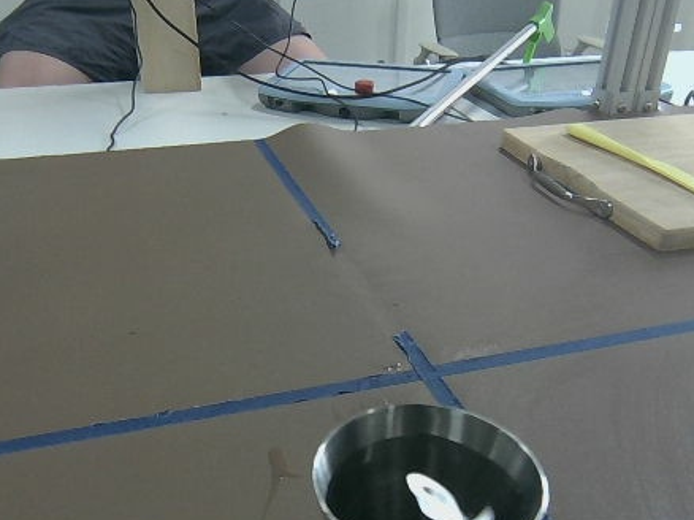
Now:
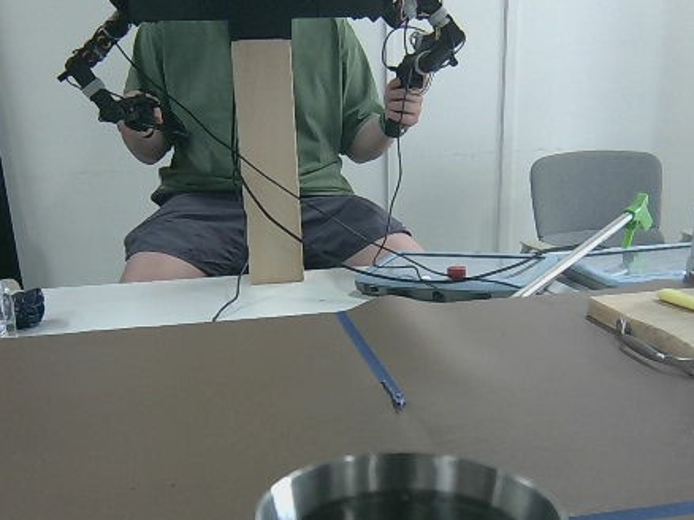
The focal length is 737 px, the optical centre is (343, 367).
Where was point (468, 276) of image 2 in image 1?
[376, 92]
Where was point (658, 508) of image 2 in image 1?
[569, 343]
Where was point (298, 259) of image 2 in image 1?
[195, 65]
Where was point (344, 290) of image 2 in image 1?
[246, 103]
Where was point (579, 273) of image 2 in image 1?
[482, 89]
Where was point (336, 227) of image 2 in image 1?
[230, 27]
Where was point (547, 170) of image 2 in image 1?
out of view
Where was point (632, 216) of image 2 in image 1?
[536, 27]
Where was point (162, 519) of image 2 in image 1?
[130, 367]
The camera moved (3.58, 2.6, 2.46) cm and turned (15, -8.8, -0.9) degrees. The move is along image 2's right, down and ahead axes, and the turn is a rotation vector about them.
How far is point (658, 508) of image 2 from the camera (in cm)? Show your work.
In image 1: (569, 343)
Lens distortion: small
Without the rotation = (569, 343) rotated by (-15, 8.8, 0.9) degrees = (708, 549)
Disparity in x = 708 - 658 = 50 px
Pixels from centre = 708 - 343 = 365 px
Depth = (focal length * move right - pixels from centre * move ahead) / disparity = (737 * 3.58 - 365 * 2.46) / 50 = (2638.46 - 897.9) / 50 = 1740.56 / 50 = 34.8 cm
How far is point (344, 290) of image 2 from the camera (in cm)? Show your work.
In image 1: (246, 103)
Lens distortion: small
Without the rotation = (246, 103) rotated by (-15, 8.8, 0.9) degrees = (365, 307)
Disparity in x = 365 - 344 = 21 px
Pixels from centre = 365 - 343 = 22 px
Depth = (focal length * move right - pixels from centre * move ahead) / disparity = (737 * 3.58 - 22 * 2.46) / 21 = (2638.46 - 54.12) / 21 = 2584.34 / 21 = 123.1 cm
